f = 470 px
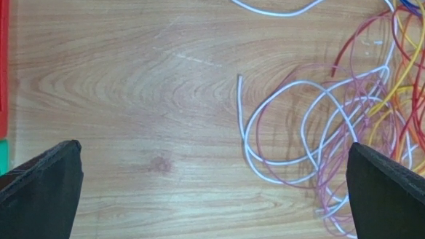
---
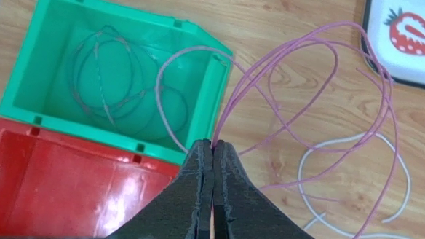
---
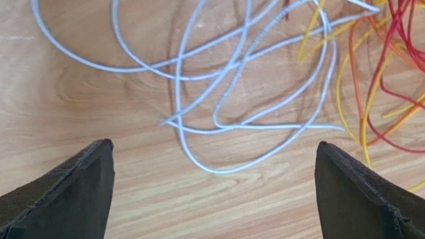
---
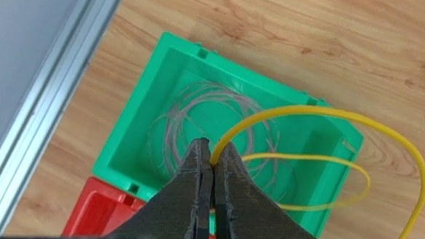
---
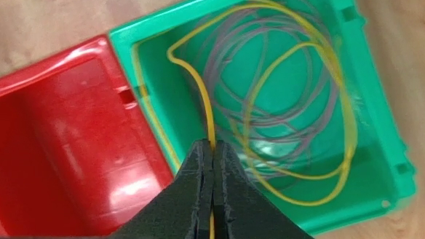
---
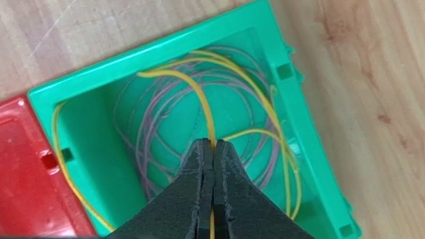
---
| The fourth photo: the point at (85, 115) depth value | 17.2 inches. |
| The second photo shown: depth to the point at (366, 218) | 19.0 inches. |
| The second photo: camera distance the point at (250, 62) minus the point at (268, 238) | 16.4 inches. |
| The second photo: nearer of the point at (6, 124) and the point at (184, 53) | The point at (6, 124). |
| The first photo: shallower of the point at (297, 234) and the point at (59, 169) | The point at (59, 169). |
